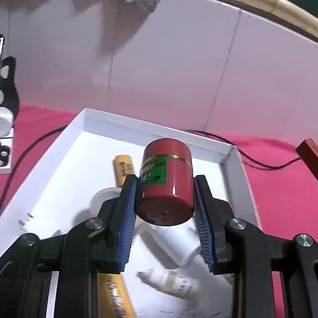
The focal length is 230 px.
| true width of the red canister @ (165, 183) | 2.6 cm |
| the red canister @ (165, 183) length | 4.7 cm |
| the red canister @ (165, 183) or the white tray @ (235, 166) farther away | the white tray |
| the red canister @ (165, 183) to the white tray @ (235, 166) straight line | 25.0 cm |
